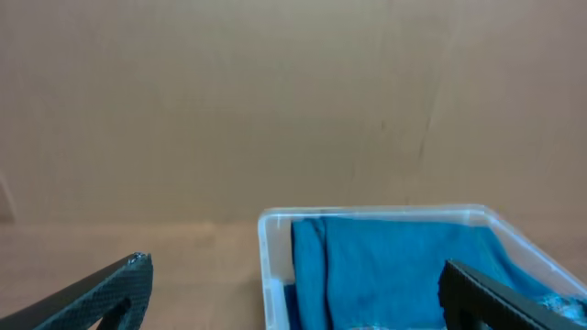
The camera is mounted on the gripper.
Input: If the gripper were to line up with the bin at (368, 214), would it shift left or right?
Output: Right
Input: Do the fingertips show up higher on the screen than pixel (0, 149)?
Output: No
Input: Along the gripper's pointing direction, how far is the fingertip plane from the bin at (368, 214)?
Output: 31.4 centimeters
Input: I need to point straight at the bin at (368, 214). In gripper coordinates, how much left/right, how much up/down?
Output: 11.3 centimeters right / 19.9 centimeters down
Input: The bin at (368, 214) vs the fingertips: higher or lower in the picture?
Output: Higher
